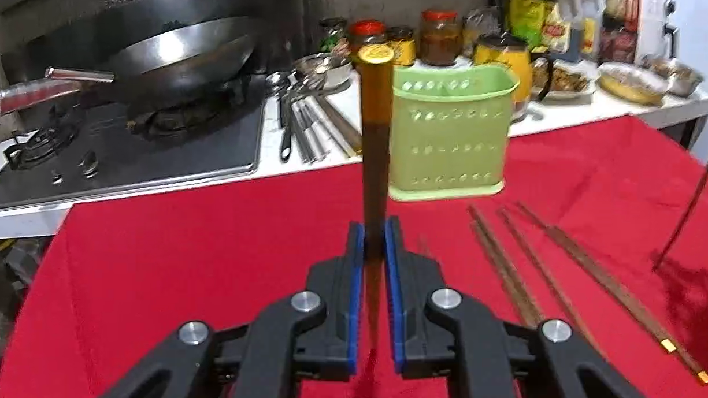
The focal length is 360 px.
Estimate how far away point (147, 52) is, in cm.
63.9
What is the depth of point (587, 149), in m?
0.466
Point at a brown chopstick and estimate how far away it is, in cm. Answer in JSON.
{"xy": [636, 308], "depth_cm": 23.3}
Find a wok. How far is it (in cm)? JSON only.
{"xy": [167, 69], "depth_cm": 43.4}
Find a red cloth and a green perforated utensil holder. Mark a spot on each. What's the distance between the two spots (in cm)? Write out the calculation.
Red cloth: at (128, 269), depth ≈ 30.7 cm
Green perforated utensil holder: at (449, 126), depth ≈ 35.7 cm
Gap across the image ≈ 37.8 cm
Depth gap = 35.7 − 30.7 = 5.0 cm
Distance = √(gap across the image² + depth gap²) = √(37.8² + 5.0²) = 38.1 cm
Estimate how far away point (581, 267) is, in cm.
29.1
